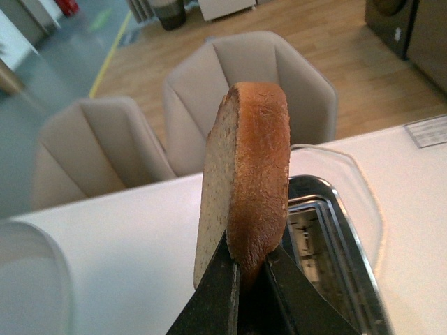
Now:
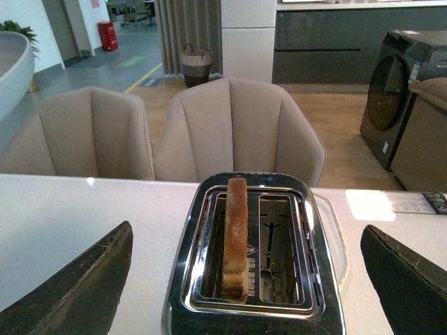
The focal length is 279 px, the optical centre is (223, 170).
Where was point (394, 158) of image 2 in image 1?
[409, 45]
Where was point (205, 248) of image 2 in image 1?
hidden
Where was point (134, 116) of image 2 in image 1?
[132, 120]
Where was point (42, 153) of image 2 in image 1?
[63, 178]
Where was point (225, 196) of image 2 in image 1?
hidden
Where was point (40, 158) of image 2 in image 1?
[64, 184]
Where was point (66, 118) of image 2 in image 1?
[69, 140]
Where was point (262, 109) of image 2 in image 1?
[257, 66]
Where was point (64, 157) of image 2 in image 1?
[84, 175]
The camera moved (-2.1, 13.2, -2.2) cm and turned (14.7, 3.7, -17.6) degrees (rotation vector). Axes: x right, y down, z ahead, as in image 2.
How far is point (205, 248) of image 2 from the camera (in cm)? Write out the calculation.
Match in image 1: hidden, so can't triangulate
Depth: about 29.3 cm
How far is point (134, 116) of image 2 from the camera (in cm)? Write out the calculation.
Match in image 1: (132, 120)
Lens distortion: small
Without the rotation = (132, 120) rotated by (-14.7, -3.7, 17.6) degrees = (123, 163)
Disparity in y = 163 - 116 = 47 px
Pixels from centre = 163 - 170 = -7 px
Depth = (focal length * move down - pixels from centre * move ahead) / disparity = (279 * 13.2 - (-7) * (-2.2)) / 47 = (3682.8 - 15.4) / 47 = 3667.4 / 47 = 78.0 cm
